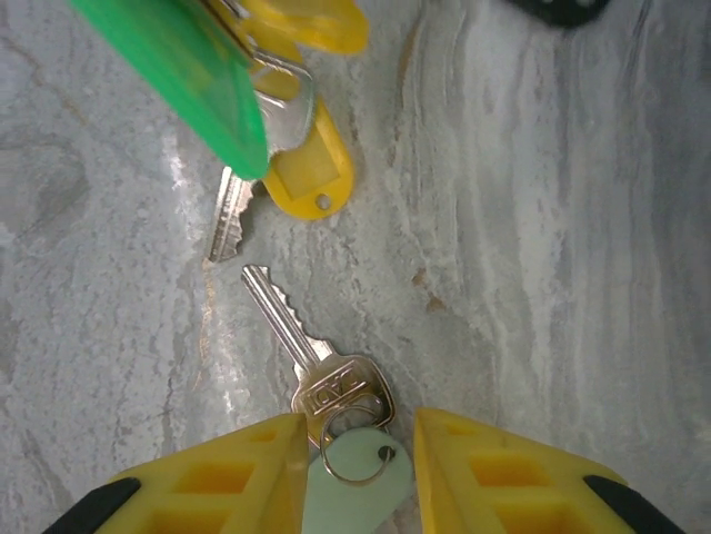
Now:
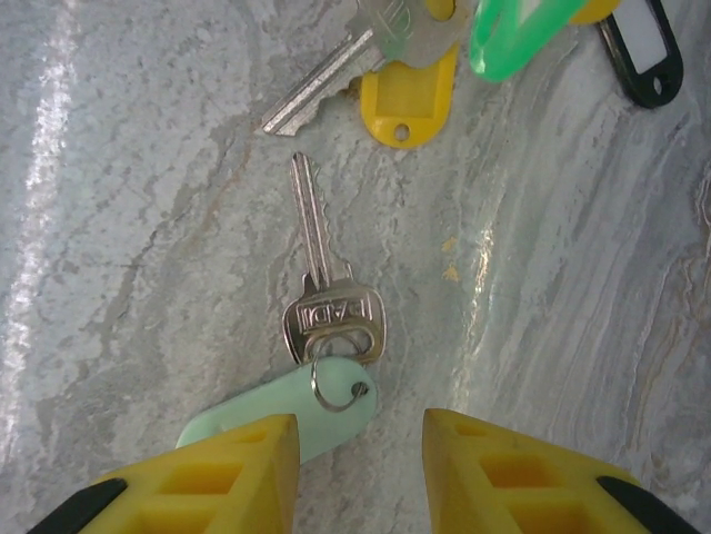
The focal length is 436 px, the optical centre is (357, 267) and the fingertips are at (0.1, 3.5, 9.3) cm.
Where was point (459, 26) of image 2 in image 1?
[308, 88]
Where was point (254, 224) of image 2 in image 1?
[238, 340]
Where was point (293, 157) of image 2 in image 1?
[243, 271]
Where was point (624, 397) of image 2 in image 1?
out of view
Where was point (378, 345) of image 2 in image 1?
[386, 405]
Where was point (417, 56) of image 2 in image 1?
[291, 137]
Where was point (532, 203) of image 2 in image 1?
[493, 193]
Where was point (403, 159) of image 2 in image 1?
[339, 222]
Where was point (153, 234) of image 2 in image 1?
[169, 381]
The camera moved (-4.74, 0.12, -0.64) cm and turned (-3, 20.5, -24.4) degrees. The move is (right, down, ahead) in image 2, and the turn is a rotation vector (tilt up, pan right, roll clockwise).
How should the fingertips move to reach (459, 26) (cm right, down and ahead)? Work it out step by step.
Same point in image 1: (308, 88)
Lens distortion: small
Corrected for the turn = (308, 88) rotated by (3, -20.5, 24.4) degrees = (235, 6)
Shift in x = 235 - 459 = -224 px
Pixels from centre = 235 - 357 = -122 px
Depth = (focal length × move right - pixels from centre × move ahead) / shift = (436 × (-4.74) - (-122) × (-0.64)) / (-224) = (-2066.64 - 78.08) / (-224) = -2144.72 / (-224) = 9.6 cm
Right of the camera = (x - centre x) × depth / focal length = (459 - 357) × 9.6 / 436 = 2.2 cm
Down from the camera = (y - centre y) × depth / focal length = (26 - 267) × 9.6 / 436 = -5.3 cm
Offset = (right, down, depth) - fingertips = (2.2, -5.3, 9.6) - (0.1, 3.5, 9.3) = (2.1, -8.8, 0.3) cm
Between the fingers? no
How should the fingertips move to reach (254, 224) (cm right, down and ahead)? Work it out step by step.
Same point in image 1: (238, 340)
Lens distortion: small
Corrected for the turn = (238, 340) rotated by (3, -20.5, 24.4) degrees = (29, 226)
Shift in x = 29 - 254 = -225 px
Pixels from centre = 29 - 357 = -328 px
Depth = (focal length × move right - pixels from centre × move ahead) / shift = (436 × (-4.74) - (-328) × (-0.64)) / (-225) = (-2066.64 - 209.92) / (-225) = -2276.56 / (-225) = 10.1 cm
Right of the camera = (x - centre x) × depth / focal length = (254 - 357) × 10.1 / 436 = -2.4 cm
Down from the camera = (y - centre y) × depth / focal length = (224 - 267) × 10.1 / 436 = -1.0 cm
Offset = (right, down, depth) - fingertips = (-2.4, -1.0, 10.1) - (0.1, 3.5, 9.3) = (-2.5, -4.5, 0.8) cm
Between the fingers? no
